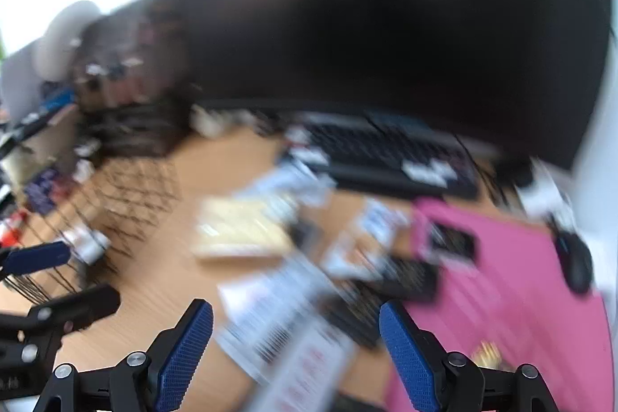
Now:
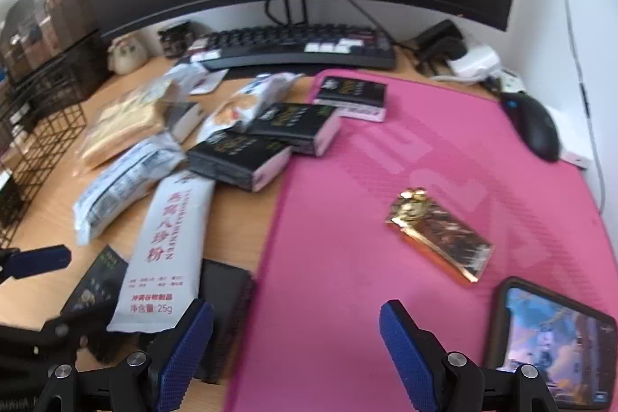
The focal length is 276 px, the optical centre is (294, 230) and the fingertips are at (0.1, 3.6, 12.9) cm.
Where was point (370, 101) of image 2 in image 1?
[464, 253]
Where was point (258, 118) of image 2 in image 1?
[386, 273]
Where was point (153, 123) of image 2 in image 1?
[285, 246]
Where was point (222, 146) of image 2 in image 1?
[361, 312]
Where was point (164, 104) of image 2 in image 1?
[294, 228]
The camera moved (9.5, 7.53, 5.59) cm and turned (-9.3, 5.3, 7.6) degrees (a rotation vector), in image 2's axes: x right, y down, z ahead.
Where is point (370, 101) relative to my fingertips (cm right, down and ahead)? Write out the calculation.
In image 1: (464, 253)
Lens distortion: too large to triangulate
Depth by eye: about 21.3 cm
Right of the camera: about 6.5 cm
Down from the camera: about -11.1 cm
From the fingertips = (right, down, depth) - fingertips = (6.5, -11.1, 21.3) - (0.1, 3.6, 12.9) = (6.4, -14.7, 8.4) cm
Would the fingertips close on that exact spot? no
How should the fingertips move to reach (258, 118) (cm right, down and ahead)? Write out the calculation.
In image 1: (386, 273)
Lens distortion: small
Corrected for the turn = (386, 273) rotated by (9.3, -5.3, -7.6) degrees = (360, 217)
Disparity in x = 360 - 258 = 102 px
Pixels from centre = 360 - 294 = 66 px
Depth = (focal length * move right - pixels from centre * move ahead) / disparity = (276 * 9.5 - 66 * 5.59) / 102 = (2622 - 368.94) / 102 = 2253.06 / 102 = 22.1 cm
Right of the camera: about -3.0 cm
Down from the camera: about -9.6 cm
From the fingertips = (right, down, depth) - fingertips = (-3.0, -9.6, 22.1) - (0.1, 3.6, 12.9) = (-3.1, -13.2, 9.2) cm
Would the fingertips close on that exact spot? no
